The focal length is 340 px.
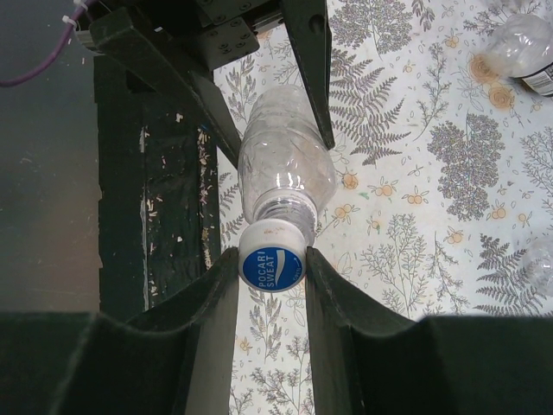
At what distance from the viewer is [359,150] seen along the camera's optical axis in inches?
15.82

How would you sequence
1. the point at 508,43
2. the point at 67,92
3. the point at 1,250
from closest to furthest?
the point at 508,43 → the point at 1,250 → the point at 67,92

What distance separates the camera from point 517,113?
40.3cm

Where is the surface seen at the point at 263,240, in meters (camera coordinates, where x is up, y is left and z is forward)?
(-0.012, 0.005, 0.134)

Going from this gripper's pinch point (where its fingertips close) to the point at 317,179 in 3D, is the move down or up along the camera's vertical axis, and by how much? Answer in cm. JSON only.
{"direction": "up", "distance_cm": 3.6}

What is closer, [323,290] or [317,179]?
[323,290]

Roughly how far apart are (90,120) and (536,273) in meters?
0.554

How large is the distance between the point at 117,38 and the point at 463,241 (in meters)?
0.383

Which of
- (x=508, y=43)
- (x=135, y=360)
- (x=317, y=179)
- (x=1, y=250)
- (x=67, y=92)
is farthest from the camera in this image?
(x=67, y=92)

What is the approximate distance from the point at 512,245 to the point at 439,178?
4.32 inches

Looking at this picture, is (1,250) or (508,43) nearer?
(508,43)

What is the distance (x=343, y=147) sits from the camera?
40.3 centimetres

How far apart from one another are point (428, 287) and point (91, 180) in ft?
1.352

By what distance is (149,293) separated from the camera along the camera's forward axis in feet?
1.264

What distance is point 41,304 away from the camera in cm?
38.6

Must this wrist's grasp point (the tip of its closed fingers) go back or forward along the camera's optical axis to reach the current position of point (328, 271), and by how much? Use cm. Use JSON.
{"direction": "back", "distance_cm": 3.8}

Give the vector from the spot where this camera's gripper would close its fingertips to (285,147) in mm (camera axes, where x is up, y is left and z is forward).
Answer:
(53, -6, 34)

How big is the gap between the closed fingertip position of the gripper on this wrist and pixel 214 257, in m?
0.260

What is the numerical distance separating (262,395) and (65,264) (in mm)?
270

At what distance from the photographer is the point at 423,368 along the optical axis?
0.109 feet

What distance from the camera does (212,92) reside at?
0.212 meters

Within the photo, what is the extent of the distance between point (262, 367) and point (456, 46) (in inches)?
17.67

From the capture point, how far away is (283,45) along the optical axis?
0.425 meters

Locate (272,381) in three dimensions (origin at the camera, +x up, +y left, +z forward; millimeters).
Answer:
(-185, 5, 366)

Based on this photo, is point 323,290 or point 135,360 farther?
point 323,290

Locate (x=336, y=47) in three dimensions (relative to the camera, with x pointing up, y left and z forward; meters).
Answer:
(0.204, -0.075, 0.422)

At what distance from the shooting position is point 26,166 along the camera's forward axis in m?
0.411
